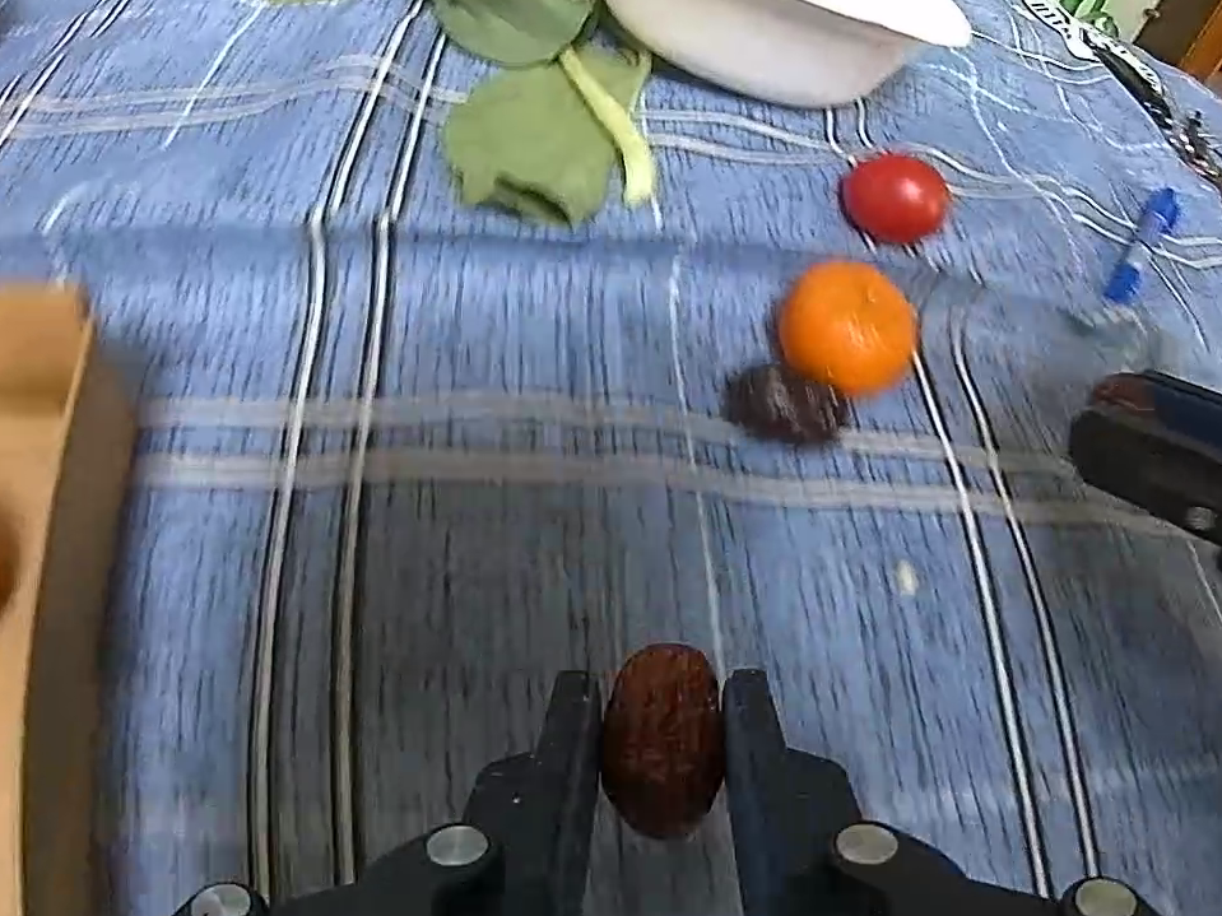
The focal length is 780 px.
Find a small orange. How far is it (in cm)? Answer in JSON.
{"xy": [845, 322], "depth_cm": 17.5}
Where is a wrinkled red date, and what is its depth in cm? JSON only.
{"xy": [661, 731], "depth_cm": 10.7}
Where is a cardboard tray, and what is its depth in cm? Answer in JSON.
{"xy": [38, 409], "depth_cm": 13.1}
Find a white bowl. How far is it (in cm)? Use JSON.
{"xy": [817, 47], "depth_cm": 21.7}
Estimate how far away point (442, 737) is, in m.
0.13
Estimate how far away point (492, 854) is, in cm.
7.3
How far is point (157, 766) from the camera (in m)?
0.11
